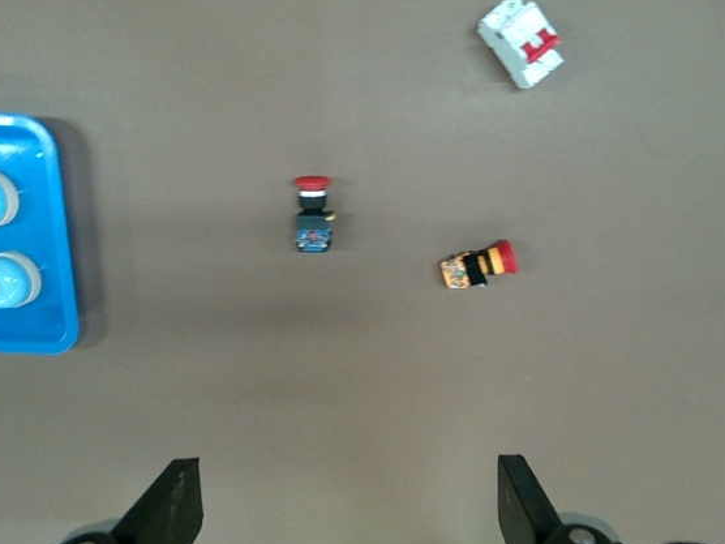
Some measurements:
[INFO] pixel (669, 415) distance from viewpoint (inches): 23.1
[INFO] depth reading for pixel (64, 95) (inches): 21.5
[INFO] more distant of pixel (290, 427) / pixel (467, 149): pixel (290, 427)
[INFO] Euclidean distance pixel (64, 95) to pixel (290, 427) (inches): 17.6
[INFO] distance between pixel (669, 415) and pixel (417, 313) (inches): 13.0
